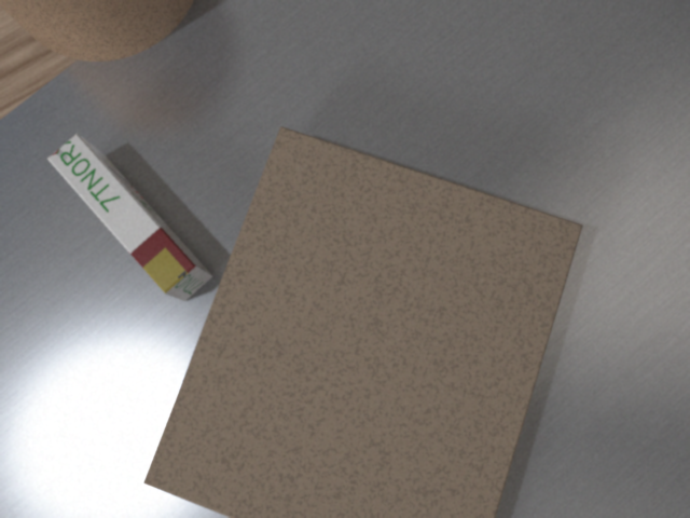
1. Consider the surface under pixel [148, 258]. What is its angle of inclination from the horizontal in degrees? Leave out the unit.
0
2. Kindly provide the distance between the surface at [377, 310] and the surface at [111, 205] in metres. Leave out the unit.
0.112
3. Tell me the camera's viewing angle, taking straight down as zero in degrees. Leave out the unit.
10
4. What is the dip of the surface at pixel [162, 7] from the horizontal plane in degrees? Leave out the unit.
89
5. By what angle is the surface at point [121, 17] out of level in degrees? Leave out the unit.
89
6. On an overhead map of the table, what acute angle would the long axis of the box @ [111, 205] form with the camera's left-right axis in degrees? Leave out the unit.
47
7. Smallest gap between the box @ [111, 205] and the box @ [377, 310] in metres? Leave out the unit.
0.011
